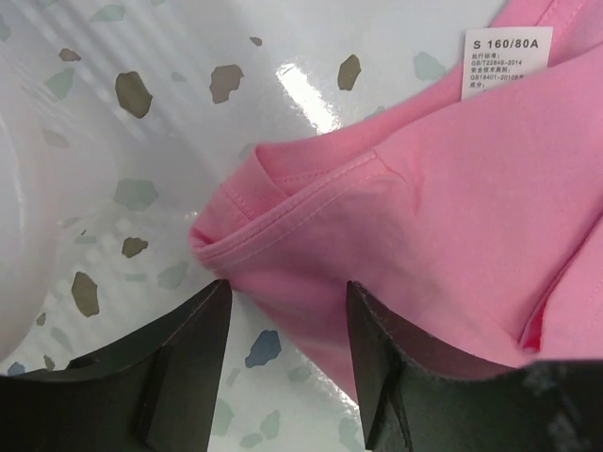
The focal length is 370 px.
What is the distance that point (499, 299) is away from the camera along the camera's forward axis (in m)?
0.14

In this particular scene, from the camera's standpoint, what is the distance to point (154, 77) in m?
0.15

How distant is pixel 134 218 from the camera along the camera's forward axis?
0.16 m

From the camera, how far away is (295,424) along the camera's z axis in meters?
0.17

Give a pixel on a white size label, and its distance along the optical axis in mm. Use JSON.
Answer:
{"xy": [507, 58], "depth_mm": 142}

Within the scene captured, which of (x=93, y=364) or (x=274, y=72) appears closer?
(x=93, y=364)

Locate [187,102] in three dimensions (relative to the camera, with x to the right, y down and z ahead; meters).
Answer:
(-0.050, -0.053, 0.153)

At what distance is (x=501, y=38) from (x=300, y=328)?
0.466 feet

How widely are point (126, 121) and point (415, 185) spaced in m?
0.12

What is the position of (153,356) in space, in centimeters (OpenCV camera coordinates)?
(-3.2, 2.6, 7.5)

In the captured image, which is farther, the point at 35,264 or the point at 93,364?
the point at 35,264

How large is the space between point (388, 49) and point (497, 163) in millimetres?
62

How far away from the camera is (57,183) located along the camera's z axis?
160mm

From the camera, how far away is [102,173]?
0.16m

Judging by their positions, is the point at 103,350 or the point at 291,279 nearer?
the point at 103,350

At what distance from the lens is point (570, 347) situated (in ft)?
0.47

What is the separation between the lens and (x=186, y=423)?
92 millimetres

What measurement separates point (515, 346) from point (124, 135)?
18.4cm
